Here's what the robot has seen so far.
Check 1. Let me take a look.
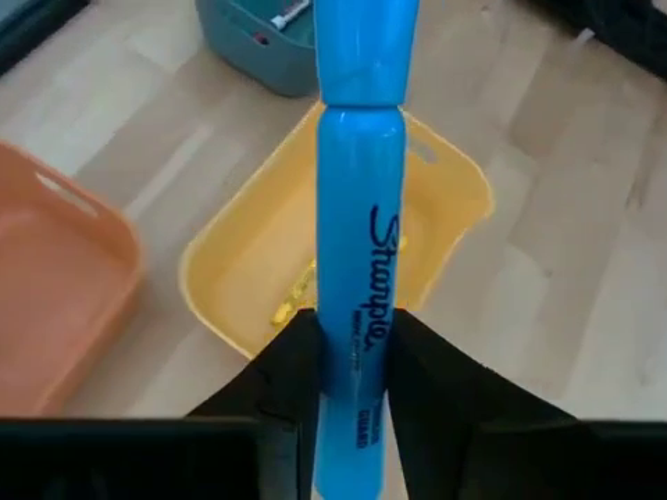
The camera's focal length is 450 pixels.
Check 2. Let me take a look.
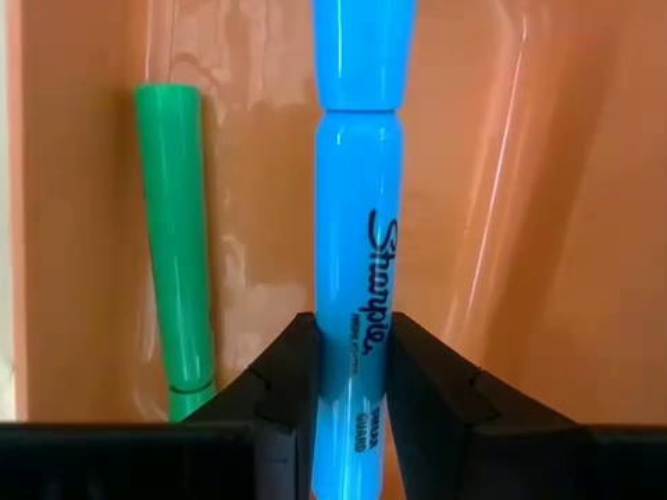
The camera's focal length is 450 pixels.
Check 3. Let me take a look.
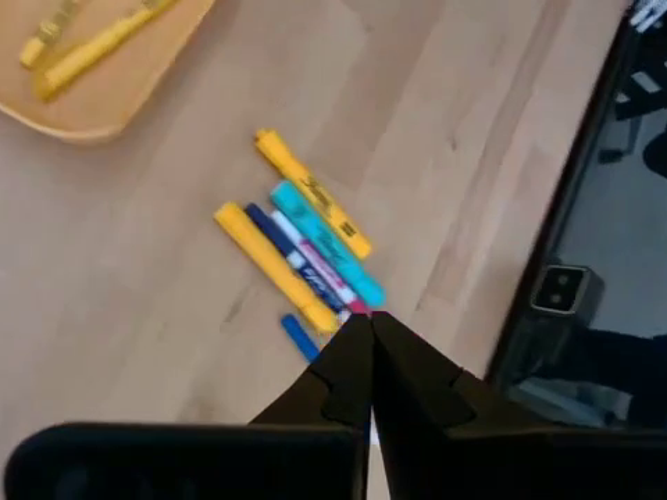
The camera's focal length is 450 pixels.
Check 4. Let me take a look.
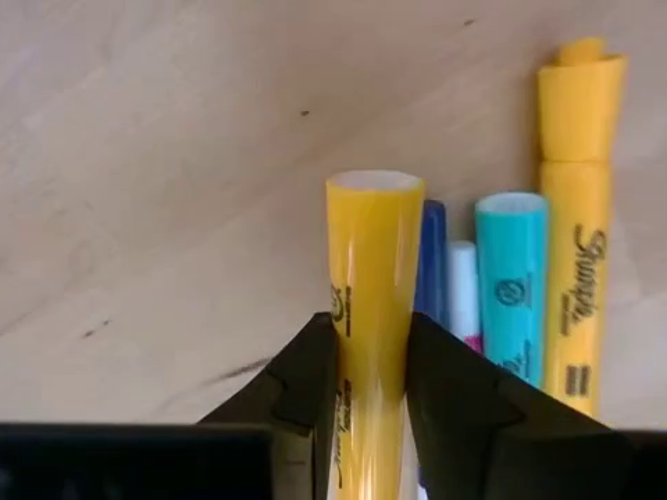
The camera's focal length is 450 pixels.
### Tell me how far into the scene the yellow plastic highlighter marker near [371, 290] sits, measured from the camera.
87 millimeters or so.

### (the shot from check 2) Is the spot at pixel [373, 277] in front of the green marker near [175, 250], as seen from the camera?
Yes

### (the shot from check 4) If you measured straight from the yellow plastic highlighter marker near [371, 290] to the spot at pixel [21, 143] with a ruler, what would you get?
Looks like 101 millimeters.

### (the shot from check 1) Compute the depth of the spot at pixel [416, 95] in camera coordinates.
444 millimeters, roughly.

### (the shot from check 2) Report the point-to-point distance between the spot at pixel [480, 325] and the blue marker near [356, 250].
They're about 94 millimeters apart.

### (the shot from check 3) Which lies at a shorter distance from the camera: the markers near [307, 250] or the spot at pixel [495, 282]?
The markers near [307, 250].

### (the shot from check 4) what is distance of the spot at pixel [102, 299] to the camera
Approximately 133 millimeters.

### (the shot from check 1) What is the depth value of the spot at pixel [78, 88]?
The camera is 363 millimeters from the spot at pixel [78, 88].

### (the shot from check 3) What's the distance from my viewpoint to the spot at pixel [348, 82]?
Estimated at 360 millimeters.

